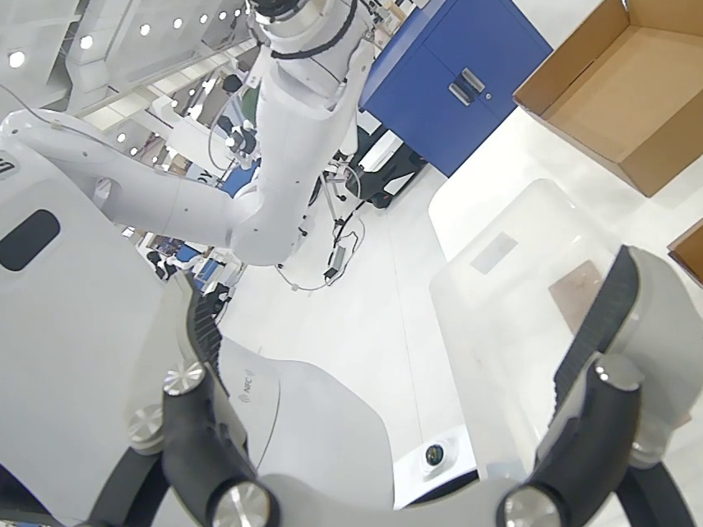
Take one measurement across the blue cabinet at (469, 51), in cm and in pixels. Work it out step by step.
True size ≈ 63.7 cm
Endpoints: (401, 138), (510, 0)
Apparent size = √((510 − 401)² + (138 − 0)²) = 176 px
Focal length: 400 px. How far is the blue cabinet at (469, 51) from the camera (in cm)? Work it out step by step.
Depth = focal length × true size ÷ apparent size = 400 × 63.7 ÷ 176 = 144.8 cm
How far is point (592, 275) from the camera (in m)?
0.437
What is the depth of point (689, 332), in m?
0.078
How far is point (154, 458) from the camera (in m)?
0.077
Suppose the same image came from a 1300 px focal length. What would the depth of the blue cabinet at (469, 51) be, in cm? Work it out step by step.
Depth = focal length × true size ÷ apparent size = 1300 × 63.7 ÷ 176 = 470.5 cm
